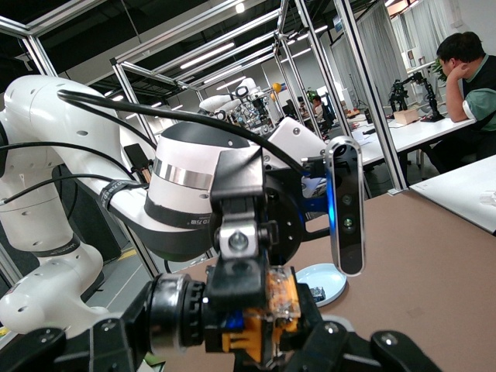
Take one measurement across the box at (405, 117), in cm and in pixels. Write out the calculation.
True size ≈ 20.1 cm
Endpoints: (395, 119), (418, 115)
Apparent size = √((418 - 395)² + (119 - 115)²) = 23 px
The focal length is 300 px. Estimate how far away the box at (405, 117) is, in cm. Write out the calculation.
Distance = focal length · true size / apparent size = 300 · 20.1 / 23 = 262.2 cm
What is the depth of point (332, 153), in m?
0.20
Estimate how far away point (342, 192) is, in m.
0.20
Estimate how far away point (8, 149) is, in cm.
47.1
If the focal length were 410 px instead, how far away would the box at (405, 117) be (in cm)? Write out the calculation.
Distance = focal length · true size / apparent size = 410 · 20.1 / 23 = 358.3 cm
